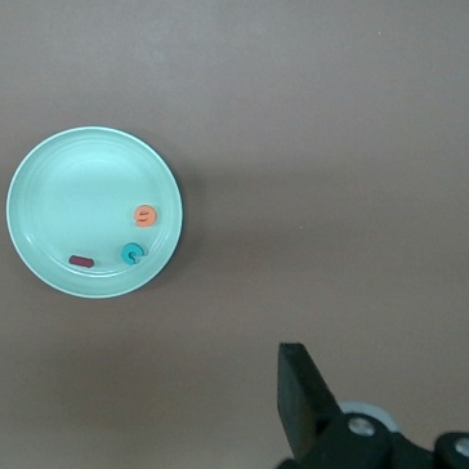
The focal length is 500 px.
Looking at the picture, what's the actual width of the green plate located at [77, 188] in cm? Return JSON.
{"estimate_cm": 19.9}
